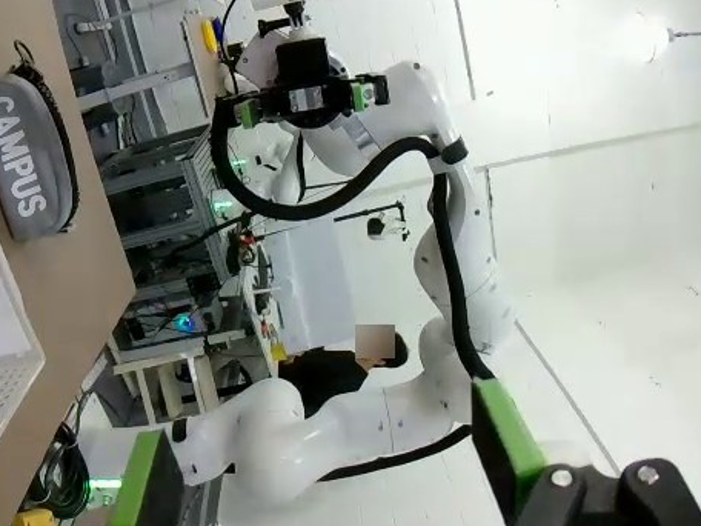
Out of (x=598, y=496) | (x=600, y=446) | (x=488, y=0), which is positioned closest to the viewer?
(x=598, y=496)

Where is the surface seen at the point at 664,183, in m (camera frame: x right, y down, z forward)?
(2.703, -0.661, 4.242)

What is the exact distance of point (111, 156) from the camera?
9.414 ft

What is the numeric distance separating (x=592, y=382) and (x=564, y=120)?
1961 millimetres

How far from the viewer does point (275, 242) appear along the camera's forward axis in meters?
3.282

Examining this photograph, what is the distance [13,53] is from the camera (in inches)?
25.32

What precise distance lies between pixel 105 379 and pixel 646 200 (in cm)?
428.0

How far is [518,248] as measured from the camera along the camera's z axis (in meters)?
4.446

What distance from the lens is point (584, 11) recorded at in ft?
11.917

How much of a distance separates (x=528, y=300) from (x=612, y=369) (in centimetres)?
123.3

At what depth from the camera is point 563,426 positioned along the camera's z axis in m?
3.152

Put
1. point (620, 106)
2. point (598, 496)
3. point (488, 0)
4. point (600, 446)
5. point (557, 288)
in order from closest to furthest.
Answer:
point (598, 496)
point (600, 446)
point (488, 0)
point (620, 106)
point (557, 288)

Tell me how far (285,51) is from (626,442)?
3.099 m

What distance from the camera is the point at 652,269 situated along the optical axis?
4332 mm

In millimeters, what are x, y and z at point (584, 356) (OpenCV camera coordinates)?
(1656, 651, 3673)

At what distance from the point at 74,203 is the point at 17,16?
32.8 centimetres

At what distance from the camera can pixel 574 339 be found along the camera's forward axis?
387.7cm

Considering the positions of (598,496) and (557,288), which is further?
(557,288)

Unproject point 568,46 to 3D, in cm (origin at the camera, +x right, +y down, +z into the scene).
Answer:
(164.8, -159.4, 375.4)

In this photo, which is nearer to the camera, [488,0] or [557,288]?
[488,0]

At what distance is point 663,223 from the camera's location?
4.394 metres

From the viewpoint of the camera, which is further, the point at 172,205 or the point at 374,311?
the point at 374,311

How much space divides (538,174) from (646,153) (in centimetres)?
99.9
